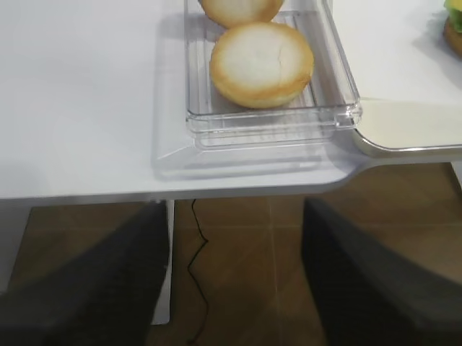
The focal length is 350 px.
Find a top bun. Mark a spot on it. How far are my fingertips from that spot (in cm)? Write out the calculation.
Where the fingertips would meet: at (234, 237), depth: about 12.1 cm
Top bun: at (232, 14), depth: about 36.2 cm
Ahead = object depth - fingertip depth = 36.2 - 12.1 = 24.1 cm
Right of the fingertips: about -0.1 cm
Down from the fingertips: about -17.3 cm
Total distance = sqrt(ahead^2 + right^2 + down^2) = sqrt(24.1^2 + (-0.1)^2 + (-17.3)^2) = 29.7 cm
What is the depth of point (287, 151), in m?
0.308
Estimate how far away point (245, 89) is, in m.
0.307
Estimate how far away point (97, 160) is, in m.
0.306
